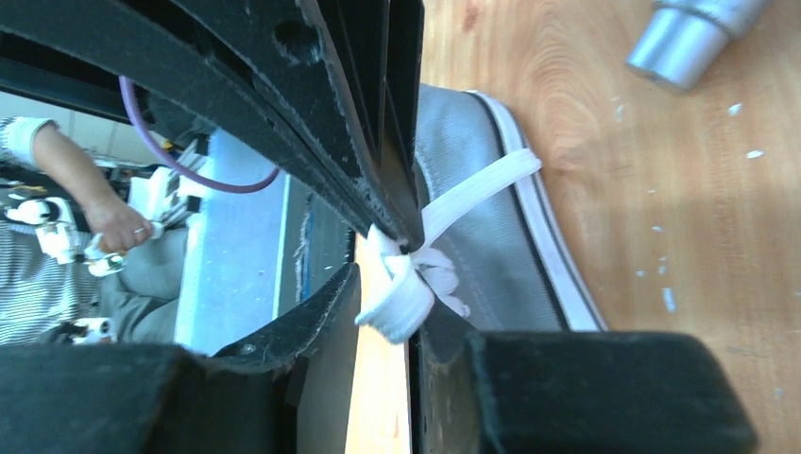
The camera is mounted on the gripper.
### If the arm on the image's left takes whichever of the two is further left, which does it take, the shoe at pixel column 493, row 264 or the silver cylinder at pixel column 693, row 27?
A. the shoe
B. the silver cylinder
A. the shoe

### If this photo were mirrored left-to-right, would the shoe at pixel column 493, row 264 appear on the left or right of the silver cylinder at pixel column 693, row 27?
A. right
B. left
A. right

